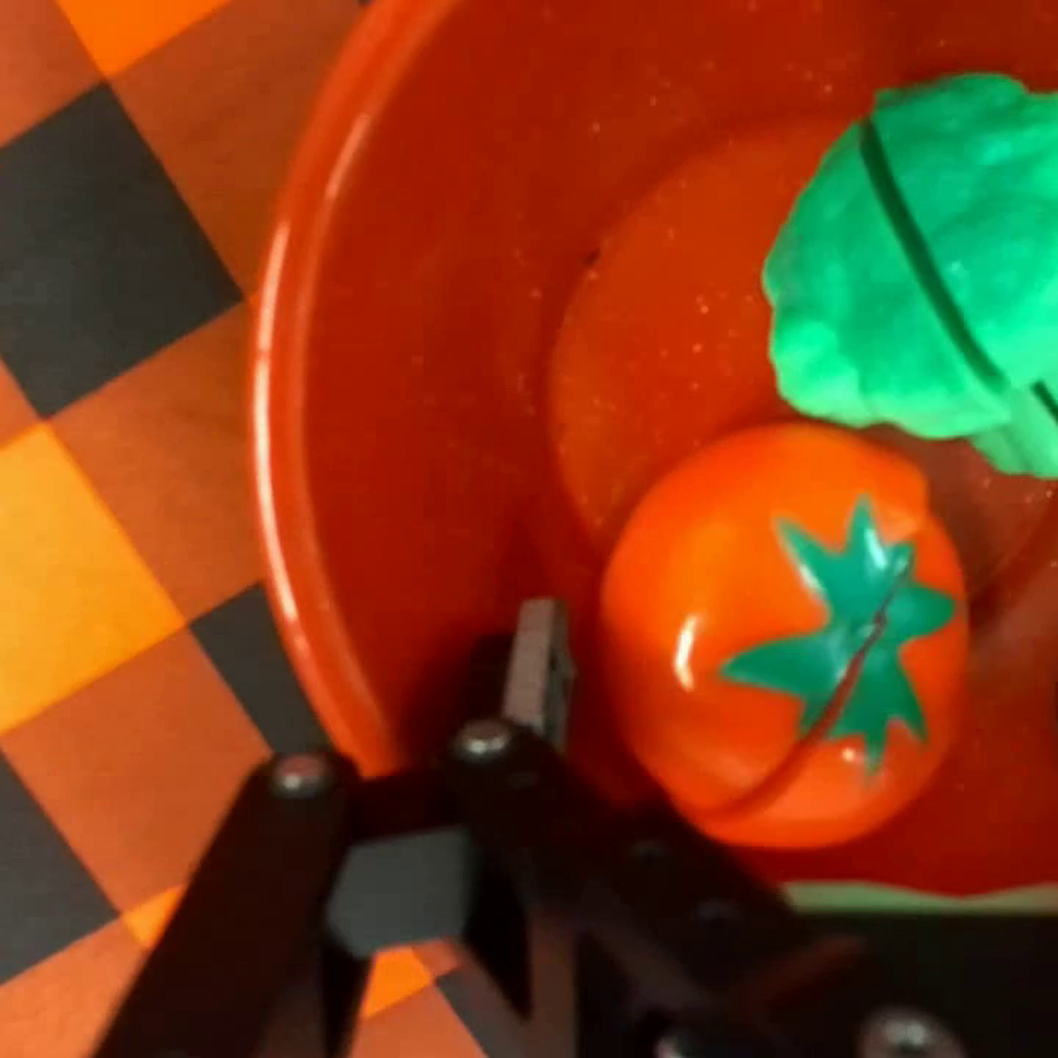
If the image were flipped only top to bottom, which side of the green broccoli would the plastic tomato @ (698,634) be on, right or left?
Left
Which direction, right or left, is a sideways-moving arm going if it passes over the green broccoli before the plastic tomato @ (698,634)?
Left
